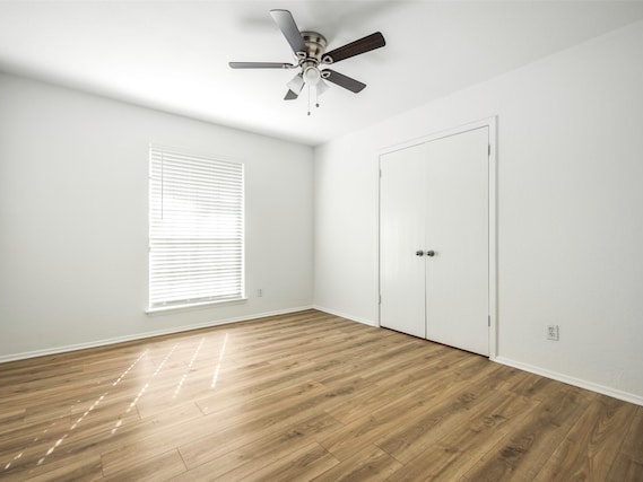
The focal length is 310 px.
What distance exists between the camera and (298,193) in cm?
487

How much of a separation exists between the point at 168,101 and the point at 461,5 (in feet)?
9.44

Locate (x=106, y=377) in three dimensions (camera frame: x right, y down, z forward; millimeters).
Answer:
(-1732, 1102, 2473)

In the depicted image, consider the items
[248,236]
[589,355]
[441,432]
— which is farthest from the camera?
[248,236]

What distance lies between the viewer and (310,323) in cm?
415

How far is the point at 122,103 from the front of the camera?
3.37 meters

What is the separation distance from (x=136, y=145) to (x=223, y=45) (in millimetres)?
1747

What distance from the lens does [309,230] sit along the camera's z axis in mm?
5005

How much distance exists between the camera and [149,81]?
115 inches

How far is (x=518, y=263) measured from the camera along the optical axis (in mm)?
2745

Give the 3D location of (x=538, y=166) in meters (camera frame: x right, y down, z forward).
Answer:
(1.81, -0.62, 2.63)

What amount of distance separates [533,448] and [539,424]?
278 mm

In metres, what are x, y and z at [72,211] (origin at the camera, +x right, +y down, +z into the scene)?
(-2.49, -0.29, 3.07)

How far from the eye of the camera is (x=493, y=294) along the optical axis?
9.49 feet

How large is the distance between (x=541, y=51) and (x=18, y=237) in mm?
4792

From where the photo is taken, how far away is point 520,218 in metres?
2.73

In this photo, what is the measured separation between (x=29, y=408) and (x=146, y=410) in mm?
784

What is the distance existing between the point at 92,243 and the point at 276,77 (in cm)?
250

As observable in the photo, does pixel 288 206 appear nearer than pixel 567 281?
No

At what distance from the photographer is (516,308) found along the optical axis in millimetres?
2757

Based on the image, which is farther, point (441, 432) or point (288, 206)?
point (288, 206)

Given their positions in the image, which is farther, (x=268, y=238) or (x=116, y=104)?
(x=268, y=238)

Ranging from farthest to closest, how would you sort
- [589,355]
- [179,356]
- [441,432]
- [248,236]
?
[248,236]
[179,356]
[589,355]
[441,432]
